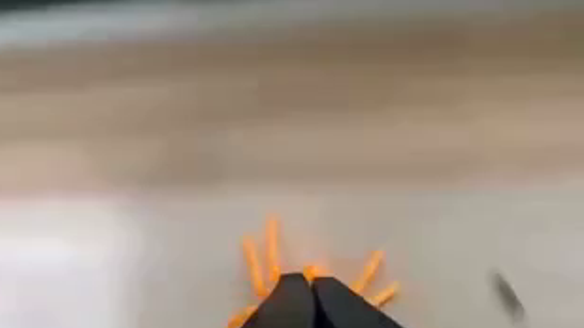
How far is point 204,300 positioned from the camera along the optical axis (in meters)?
0.112

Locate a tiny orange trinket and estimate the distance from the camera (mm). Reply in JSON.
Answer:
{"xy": [304, 266], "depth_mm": 109}

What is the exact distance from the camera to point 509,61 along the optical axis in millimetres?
108

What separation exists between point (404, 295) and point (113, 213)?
0.185 feet

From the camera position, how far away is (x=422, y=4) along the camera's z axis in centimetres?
11.1

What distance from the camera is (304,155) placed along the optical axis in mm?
111

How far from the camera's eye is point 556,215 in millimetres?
104

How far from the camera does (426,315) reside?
0.346ft

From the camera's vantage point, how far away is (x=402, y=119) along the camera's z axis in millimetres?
109

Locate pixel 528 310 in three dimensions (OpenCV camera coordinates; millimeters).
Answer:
(40, 25, 103)

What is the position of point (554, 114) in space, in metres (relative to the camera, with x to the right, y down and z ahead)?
(0.044, -0.008, 0.106)

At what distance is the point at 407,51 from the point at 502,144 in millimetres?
23

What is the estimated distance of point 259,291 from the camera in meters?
0.111

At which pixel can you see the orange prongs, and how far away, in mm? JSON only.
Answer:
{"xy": [262, 259], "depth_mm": 110}

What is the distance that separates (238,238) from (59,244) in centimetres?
3.7

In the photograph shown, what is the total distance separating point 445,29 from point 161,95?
0.176 feet
